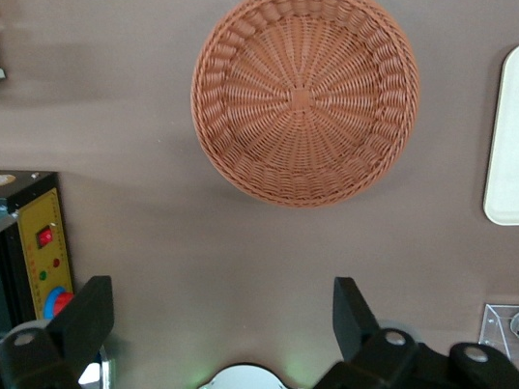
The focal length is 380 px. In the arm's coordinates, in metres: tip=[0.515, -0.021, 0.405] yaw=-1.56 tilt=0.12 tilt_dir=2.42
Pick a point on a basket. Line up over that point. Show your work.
Basket: at (305, 89)
Spot straight below the gripper: (264, 130)
Error right in the picture ≈ 0.057 m
Error up in the picture ≈ 0.059 m
Picture right, in the arm's axes = (cos(yaw), sin(yaw)) = (cos(-1.56), sin(-1.56)) = (0.011, -1.000)
Picture up, in the arm's axes = (-sin(yaw), cos(yaw)) = (1.000, 0.011)
Move = error right * picture right + error up * picture up = 0.057 * (0.011, -1.000) + 0.059 * (1.000, 0.011) = (0.060, -0.056) m
New position = tip + move = (0.515, -0.021) + (0.060, -0.056) = (0.575, -0.077) m
Length of the move = sqrt(0.060^2 + (-0.056)^2) = 0.082 m
Already lined up (within 0.02 m)? 0.082 >= 0.02, so no
